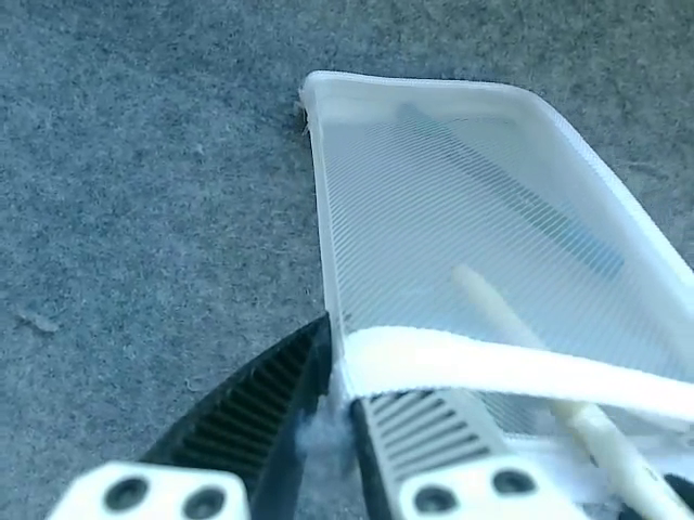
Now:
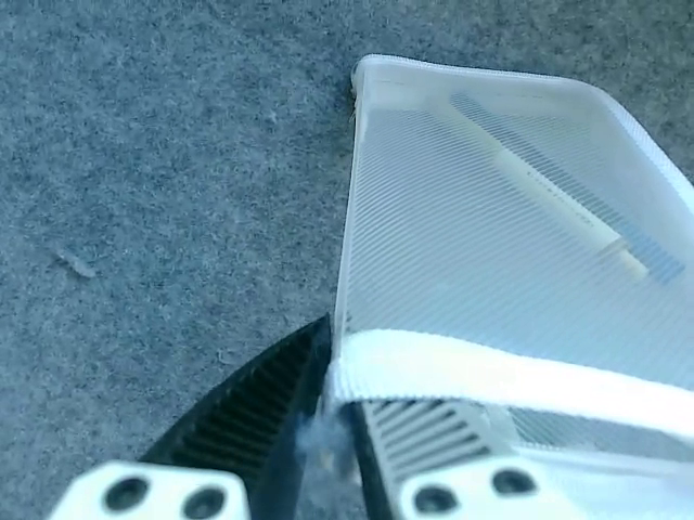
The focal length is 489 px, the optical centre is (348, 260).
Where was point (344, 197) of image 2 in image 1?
[280, 212]
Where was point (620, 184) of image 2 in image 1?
[534, 153]
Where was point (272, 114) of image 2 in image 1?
[199, 146]
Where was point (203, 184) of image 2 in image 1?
[145, 224]
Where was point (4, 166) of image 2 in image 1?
out of view
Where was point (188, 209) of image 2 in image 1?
[135, 251]
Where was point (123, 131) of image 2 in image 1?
[62, 188]
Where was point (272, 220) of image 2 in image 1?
[216, 247]
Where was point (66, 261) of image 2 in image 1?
[29, 320]
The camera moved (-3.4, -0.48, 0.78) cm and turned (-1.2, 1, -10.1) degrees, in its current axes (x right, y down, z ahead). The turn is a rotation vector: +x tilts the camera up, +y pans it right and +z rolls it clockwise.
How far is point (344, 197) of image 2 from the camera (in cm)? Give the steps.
Same point in image 1: (280, 212)
Lens distortion: small
Without the rotation = (280, 212) rotated by (1.2, -1, 10.1) degrees = (282, 190)
Shift in x = 282 − 344 = -62 px
Pixels from centre = 282 − 348 = -66 px
Depth = (focal length × move right − pixels from centre × move ahead) / shift = (489 × (-3.4) − (-66) × 0.78) / (-62) = (-1662.6 − (-51.48)) / (-62) = -1611.12 / (-62) = 26.0 cm
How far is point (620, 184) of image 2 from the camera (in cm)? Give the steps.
Same point in image 1: (534, 153)
Lens distortion: small
Without the rotation = (534, 153) rotated by (1.2, -1, 10.1) degrees = (542, 177)
Shift in x = 542 − 620 = -78 px
Pixels from centre = 542 − 348 = 194 px
Depth = (focal length × move right − pixels from centre × move ahead) / shift = (489 × (-3.4) − 194 × 0.78) / (-78) = (-1662.6 − 151.32) / (-78) = -1813.92 / (-78) = 23.3 cm
